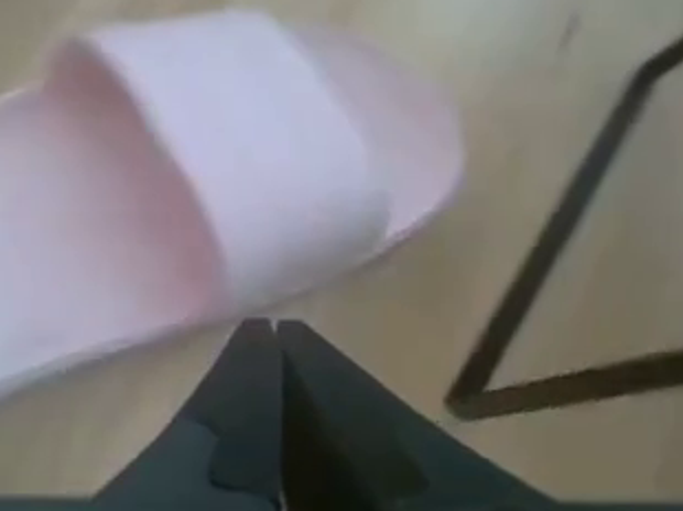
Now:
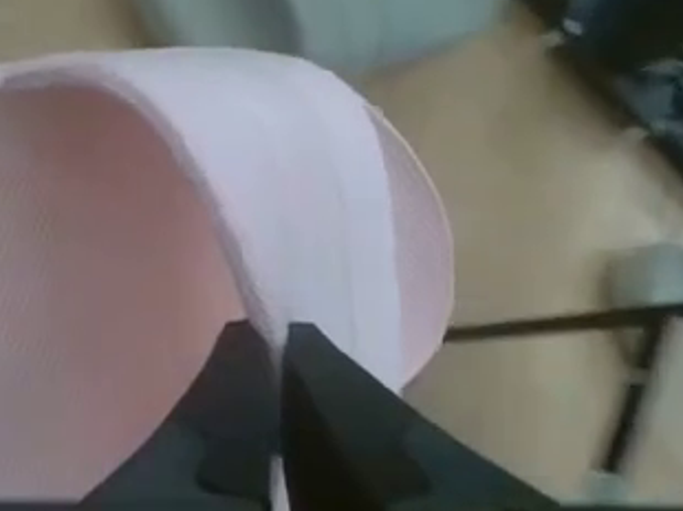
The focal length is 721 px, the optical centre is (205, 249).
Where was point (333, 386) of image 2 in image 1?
on the gripper
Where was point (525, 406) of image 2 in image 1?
out of view
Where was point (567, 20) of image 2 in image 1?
out of view
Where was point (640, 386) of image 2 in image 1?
out of view
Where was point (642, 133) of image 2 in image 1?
out of view
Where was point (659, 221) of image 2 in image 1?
out of view
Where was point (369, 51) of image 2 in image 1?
out of view
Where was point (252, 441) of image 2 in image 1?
on the gripper
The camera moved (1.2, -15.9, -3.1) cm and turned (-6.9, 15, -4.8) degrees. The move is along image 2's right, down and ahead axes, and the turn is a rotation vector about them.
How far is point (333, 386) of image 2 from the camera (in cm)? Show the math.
In image 1: it moves with the camera, so can't triangulate
Estimated depth ~ 8.2 cm
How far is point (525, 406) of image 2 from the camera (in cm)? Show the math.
In image 1: out of view, so can't triangulate
Estimated depth ~ 42.9 cm
